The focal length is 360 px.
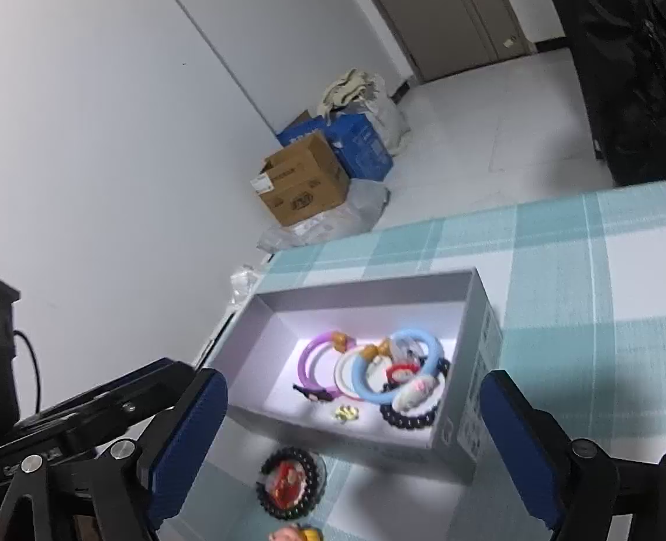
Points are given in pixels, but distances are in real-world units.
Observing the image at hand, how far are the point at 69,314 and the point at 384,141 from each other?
1.311 meters

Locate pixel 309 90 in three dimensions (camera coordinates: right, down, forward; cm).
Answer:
(-11.6, -82.5, 150.9)

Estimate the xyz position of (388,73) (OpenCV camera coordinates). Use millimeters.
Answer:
(346, -1287, 2085)

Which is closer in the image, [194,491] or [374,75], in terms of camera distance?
[194,491]

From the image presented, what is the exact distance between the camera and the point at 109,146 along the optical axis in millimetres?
856

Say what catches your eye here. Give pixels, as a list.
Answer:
- black coil hair tie [292,482]

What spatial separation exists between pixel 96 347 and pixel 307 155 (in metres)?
0.835

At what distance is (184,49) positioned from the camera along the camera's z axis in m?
1.024

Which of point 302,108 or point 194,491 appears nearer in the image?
point 194,491

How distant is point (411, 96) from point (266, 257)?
156.8 centimetres

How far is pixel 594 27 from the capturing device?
0.222 meters

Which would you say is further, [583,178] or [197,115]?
[197,115]

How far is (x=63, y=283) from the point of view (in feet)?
2.486

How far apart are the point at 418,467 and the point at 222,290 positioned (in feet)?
3.512

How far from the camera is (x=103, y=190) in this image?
85.1 cm

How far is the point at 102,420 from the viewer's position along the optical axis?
4.44 inches

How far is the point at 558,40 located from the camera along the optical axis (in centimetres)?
152.3

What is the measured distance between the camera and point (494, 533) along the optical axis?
0.119 m
